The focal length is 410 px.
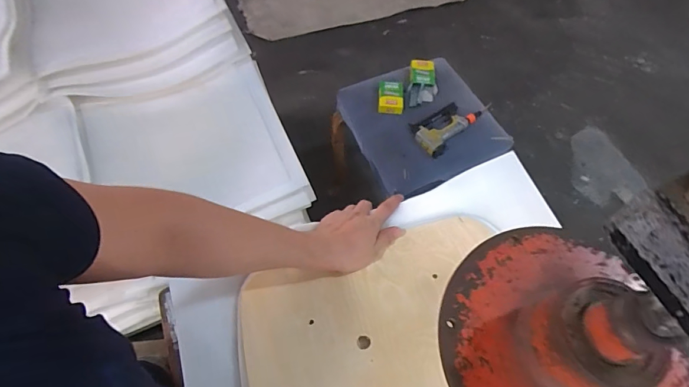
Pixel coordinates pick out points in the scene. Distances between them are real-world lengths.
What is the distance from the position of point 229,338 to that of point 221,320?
0.092 ft

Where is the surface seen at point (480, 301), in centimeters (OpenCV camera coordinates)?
(8.1, 6.4, 24.4)

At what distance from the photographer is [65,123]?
1207 mm

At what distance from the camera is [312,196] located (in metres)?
1.252

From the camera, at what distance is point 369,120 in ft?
4.498

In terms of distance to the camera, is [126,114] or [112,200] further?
[126,114]

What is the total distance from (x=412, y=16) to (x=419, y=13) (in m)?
0.059

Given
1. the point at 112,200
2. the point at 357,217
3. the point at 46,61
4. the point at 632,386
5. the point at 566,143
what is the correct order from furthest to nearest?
the point at 566,143 > the point at 46,61 > the point at 357,217 > the point at 112,200 > the point at 632,386

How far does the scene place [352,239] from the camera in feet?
1.896

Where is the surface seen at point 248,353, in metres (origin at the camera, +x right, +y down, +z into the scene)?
(-0.126, 0.209, 0.538)

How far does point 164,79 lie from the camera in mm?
1306

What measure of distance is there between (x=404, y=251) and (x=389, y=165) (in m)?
0.670

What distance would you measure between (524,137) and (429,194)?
6.018ft

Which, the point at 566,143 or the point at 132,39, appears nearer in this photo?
the point at 132,39

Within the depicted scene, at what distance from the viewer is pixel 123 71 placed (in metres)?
1.271

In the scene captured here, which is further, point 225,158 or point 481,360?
point 225,158

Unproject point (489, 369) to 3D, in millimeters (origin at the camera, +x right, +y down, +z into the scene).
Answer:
(80, 96, 225)

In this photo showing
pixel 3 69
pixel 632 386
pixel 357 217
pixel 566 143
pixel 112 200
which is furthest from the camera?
pixel 566 143

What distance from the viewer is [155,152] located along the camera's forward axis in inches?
50.84

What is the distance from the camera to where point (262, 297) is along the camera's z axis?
1.898 feet

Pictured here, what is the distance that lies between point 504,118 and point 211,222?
2.191m

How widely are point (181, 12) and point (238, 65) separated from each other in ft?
0.758

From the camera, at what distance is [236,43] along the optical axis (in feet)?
4.337
